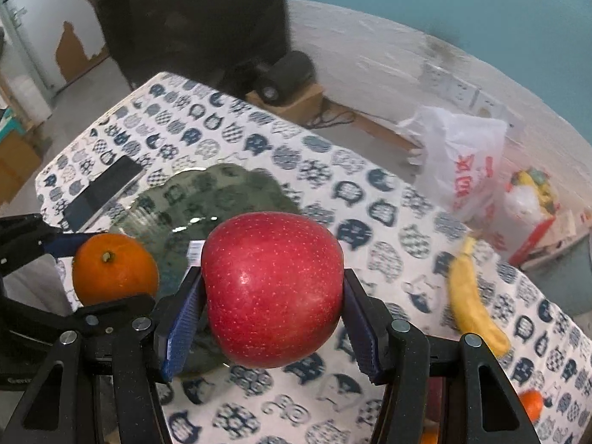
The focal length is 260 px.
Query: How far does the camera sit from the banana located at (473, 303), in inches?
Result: Around 7.6 in
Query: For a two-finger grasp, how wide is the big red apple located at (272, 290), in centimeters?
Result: Around 5.5 cm
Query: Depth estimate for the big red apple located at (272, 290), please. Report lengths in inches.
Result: Around 3.5 in
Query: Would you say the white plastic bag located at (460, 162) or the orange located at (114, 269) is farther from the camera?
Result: The white plastic bag
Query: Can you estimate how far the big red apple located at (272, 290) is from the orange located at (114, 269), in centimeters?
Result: Around 11.0 cm
